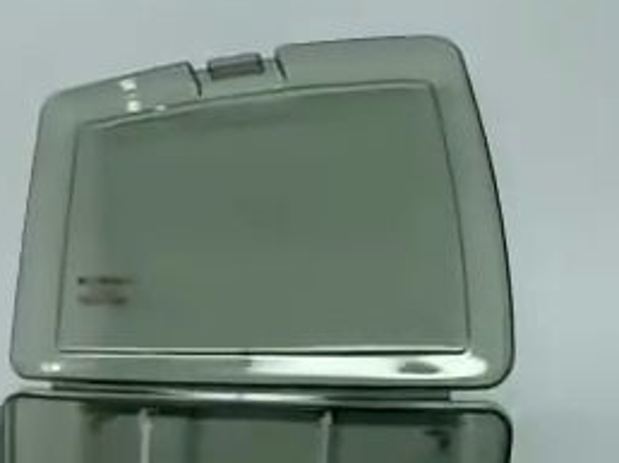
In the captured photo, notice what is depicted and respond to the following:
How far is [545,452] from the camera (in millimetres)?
160

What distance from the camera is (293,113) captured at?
0.177 m

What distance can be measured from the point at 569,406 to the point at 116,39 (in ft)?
0.821

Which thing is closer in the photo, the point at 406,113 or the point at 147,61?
the point at 406,113

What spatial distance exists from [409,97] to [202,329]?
10.6 centimetres

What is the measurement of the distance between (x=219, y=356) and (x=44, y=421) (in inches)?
2.75

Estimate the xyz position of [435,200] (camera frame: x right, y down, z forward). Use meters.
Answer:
(0.041, -0.011, 0.162)

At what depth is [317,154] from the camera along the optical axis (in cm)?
17.2

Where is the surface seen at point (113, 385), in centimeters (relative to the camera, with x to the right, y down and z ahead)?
(-6.0, 4.8, 14.5)

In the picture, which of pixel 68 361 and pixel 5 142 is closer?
pixel 68 361

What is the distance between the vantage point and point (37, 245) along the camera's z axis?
16.7 cm

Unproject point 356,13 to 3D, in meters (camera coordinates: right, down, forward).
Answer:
(0.027, -0.097, 0.213)

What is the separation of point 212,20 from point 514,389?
0.644ft

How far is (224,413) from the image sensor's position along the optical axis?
0.173m

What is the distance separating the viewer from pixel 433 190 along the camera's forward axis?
16.3 cm

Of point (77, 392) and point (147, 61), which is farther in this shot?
point (147, 61)

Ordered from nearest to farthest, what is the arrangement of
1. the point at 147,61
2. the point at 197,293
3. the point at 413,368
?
the point at 413,368 < the point at 197,293 < the point at 147,61

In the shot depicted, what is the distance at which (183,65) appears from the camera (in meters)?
0.180

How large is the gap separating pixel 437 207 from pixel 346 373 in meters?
0.060

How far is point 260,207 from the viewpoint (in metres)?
0.169

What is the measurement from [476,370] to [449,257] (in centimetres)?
3.6

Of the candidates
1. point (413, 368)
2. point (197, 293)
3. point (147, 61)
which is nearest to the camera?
point (413, 368)

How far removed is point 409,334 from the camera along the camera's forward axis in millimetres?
149
